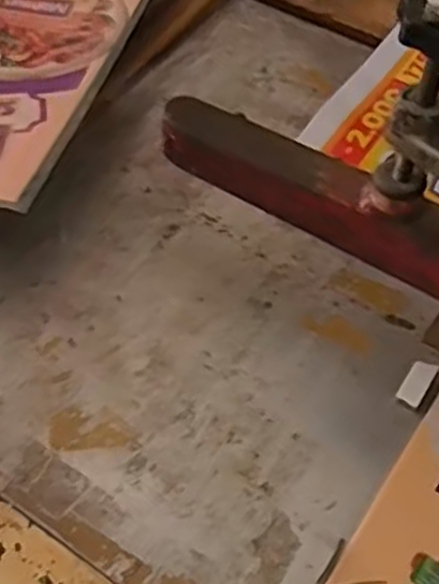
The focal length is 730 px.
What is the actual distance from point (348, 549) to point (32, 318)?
0.683 feet

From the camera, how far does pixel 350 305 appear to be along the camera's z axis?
0.416 m

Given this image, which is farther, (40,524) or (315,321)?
(315,321)

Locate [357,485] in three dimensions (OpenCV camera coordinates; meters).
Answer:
(0.068, 0.096, 0.355)

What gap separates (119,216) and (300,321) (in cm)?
13.2

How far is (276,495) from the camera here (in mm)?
351

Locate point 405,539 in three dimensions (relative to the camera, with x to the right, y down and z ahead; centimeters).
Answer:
(8.7, 11.6, 33.8)

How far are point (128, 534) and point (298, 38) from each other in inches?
14.82

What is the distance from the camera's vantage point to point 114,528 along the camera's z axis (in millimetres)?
340

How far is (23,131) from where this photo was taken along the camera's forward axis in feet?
1.332

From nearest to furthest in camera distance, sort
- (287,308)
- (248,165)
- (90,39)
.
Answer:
(248,165) < (287,308) < (90,39)

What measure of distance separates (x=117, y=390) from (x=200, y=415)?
0.046 meters

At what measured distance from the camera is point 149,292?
0.418 meters

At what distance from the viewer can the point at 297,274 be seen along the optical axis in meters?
0.429

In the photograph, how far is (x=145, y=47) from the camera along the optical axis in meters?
0.527

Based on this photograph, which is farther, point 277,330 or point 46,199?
point 46,199

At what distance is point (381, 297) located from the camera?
16.48 inches

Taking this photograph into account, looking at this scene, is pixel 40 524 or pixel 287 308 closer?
pixel 40 524

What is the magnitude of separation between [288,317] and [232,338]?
3.4 centimetres

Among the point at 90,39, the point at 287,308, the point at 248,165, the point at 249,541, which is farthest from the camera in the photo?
the point at 90,39

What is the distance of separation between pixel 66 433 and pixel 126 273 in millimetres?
104

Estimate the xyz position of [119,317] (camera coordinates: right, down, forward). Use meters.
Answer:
(-0.057, 0.015, 0.410)

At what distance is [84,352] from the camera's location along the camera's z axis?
0.396 m
